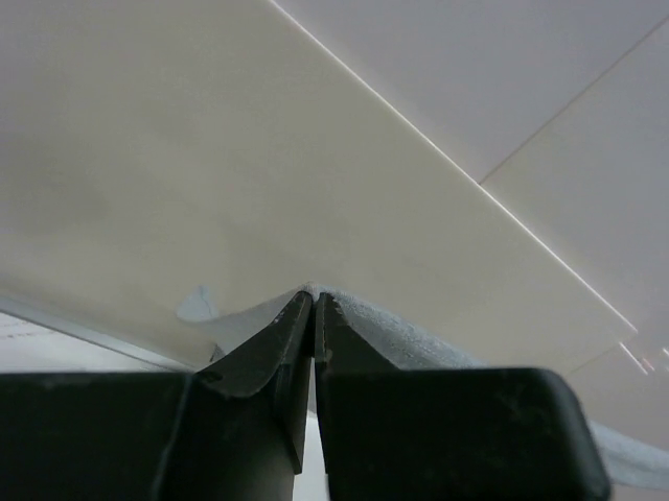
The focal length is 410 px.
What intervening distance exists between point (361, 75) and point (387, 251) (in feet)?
0.829

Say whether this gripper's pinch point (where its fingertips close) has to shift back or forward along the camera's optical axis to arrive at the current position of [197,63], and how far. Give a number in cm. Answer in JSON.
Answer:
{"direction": "forward", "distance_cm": 28.0}

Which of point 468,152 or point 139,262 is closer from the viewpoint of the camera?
point 468,152

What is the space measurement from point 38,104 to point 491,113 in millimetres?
525

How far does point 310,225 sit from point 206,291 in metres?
0.198

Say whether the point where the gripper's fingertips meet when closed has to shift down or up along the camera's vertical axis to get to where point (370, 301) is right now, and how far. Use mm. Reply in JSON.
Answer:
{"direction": "down", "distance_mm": 57}

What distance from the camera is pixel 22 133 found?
0.454 meters

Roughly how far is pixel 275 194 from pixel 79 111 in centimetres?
23.7

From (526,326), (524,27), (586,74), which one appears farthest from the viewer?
(526,326)

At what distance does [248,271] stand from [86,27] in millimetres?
348

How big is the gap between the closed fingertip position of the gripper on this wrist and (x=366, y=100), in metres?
0.383

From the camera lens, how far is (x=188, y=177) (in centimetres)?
50.7

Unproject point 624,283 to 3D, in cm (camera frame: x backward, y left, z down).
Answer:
(-72.0, -53.2, 4.8)

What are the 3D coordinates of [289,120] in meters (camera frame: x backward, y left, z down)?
(-0.476, 0.044, -0.159)

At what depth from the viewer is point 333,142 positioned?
49.9cm

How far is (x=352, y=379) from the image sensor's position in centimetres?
3.4

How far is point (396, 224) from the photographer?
58.3cm

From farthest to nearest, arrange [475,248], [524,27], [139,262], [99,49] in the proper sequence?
[475,248], [139,262], [524,27], [99,49]

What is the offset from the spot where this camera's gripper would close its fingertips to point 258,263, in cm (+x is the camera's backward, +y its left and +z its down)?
(-45.1, 9.5, -0.6)

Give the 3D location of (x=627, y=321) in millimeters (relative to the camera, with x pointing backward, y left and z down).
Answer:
(-786, -587, 128)

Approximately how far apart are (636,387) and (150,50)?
96.7 cm

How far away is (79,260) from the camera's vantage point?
0.569 meters

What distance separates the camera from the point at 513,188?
57.7 cm

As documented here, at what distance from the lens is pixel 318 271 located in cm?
62.2

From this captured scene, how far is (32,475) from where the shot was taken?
2.9cm

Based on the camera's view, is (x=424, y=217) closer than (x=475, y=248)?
Yes

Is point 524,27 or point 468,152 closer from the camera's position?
point 524,27
